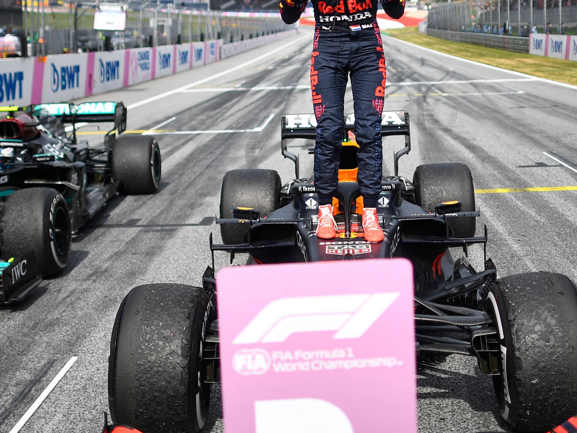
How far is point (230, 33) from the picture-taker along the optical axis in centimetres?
5024

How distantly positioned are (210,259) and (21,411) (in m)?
2.36

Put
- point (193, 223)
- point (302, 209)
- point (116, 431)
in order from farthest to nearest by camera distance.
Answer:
point (193, 223) → point (302, 209) → point (116, 431)

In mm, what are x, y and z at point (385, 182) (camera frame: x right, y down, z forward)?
(682, -237, 5483)

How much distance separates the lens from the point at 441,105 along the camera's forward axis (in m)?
16.8

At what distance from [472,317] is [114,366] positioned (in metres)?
1.53

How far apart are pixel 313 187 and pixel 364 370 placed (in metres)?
3.12

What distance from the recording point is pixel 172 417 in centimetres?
338

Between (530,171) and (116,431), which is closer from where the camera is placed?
(116,431)

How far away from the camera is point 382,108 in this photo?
438cm

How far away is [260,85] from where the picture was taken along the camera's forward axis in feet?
79.2

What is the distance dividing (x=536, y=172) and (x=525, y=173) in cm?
17

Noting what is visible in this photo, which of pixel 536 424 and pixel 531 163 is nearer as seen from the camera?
pixel 536 424

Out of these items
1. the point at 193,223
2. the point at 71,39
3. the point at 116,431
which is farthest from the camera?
the point at 71,39

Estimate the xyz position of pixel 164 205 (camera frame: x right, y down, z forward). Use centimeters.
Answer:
(-128, -12, 838)

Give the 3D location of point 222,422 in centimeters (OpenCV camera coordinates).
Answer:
(-28, 90, 366)

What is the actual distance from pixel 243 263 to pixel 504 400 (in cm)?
306

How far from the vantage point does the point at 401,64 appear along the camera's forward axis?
1284 inches

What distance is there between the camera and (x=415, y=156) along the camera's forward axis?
10.6 m

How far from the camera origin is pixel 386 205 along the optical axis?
4.62 metres

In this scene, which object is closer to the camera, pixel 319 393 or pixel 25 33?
pixel 319 393

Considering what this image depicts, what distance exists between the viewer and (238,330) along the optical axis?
219 centimetres

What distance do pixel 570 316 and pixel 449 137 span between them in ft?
30.5
